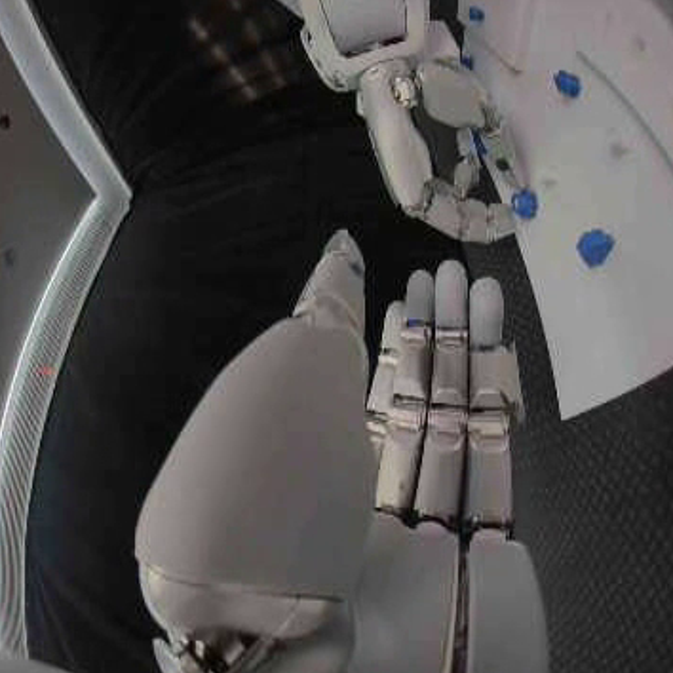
**Question:** So how much further back is point (132, 156) than point (265, 227), then?
**Answer:** 8.1 inches.

**Question:** Find the depth of the blue peg seen at (521, 206).
**Answer:** 7.9 inches.

**Question:** Which is at less depth: point (253, 103) or point (510, 303)?
**Answer:** Point (510, 303).

**Question:** For my depth test, please say which of point (200, 234) and point (124, 455) is the farther object.
**Answer:** Point (200, 234).

**Question:** Report the point-to-point distance between point (107, 192) and the blue peg seen at (521, 206).
**Answer:** 75.9 inches.

**Question:** How much distance separates the camera from point (107, 192)?
**Answer:** 44.4 inches.

